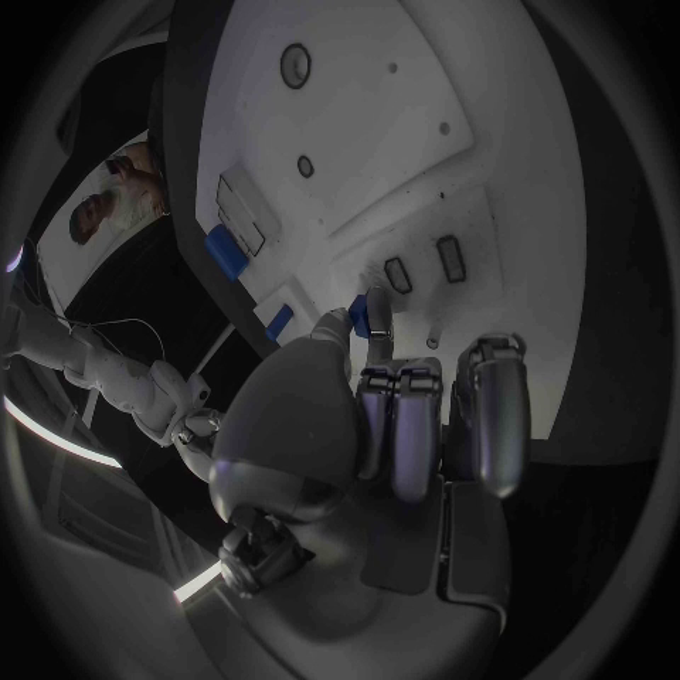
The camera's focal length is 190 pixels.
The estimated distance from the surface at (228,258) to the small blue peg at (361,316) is 0.19 meters.
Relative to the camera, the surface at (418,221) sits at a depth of 0.09 meters.
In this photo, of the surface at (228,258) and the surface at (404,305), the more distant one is the surface at (228,258).
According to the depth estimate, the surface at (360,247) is 0.12 meters from the camera.
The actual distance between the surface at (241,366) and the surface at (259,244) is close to 1.52 meters.
